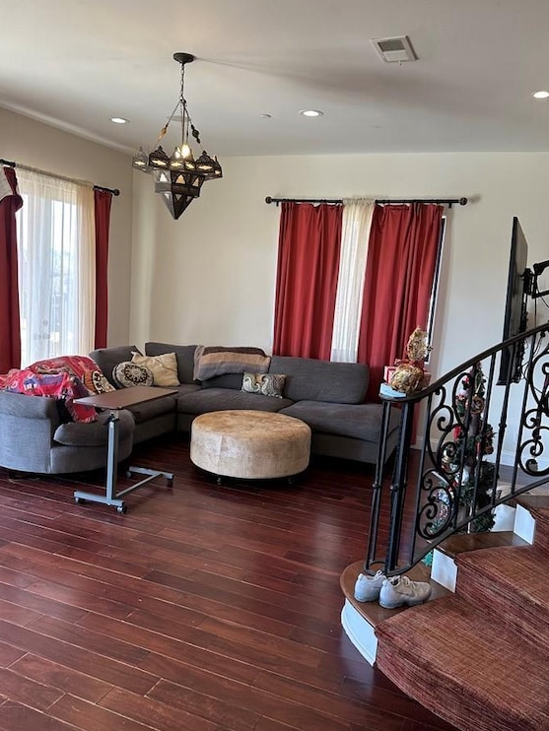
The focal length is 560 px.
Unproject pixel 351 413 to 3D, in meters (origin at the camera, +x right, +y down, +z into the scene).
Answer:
(0.71, 0.44, 5.15)

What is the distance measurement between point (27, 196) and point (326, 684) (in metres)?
4.81

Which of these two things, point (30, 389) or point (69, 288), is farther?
point (69, 288)

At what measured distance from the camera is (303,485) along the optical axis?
458 centimetres

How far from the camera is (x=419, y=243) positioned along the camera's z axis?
5.57 m

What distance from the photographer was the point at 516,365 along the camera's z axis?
2.91 m

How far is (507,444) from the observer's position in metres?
5.52

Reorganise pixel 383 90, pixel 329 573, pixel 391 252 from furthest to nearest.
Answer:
pixel 391 252, pixel 383 90, pixel 329 573

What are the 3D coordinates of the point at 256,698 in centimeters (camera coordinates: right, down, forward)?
(-7, 128, 216)

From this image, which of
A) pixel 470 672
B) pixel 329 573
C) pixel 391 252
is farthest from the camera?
pixel 391 252

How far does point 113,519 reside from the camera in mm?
3672

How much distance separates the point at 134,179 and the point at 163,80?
2.96 m

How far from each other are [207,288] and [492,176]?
3267 mm

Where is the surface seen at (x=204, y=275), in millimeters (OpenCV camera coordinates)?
(-821, -1061, 6620)

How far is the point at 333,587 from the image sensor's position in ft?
9.78

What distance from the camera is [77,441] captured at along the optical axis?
13.5 feet

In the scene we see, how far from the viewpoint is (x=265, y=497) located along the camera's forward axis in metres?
4.24

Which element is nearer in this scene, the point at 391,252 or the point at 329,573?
the point at 329,573

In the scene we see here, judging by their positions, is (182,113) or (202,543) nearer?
(202,543)

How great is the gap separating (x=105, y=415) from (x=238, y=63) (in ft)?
8.74

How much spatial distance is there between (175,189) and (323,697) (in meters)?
3.05

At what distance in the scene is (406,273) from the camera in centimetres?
562

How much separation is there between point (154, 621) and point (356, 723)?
1022 millimetres
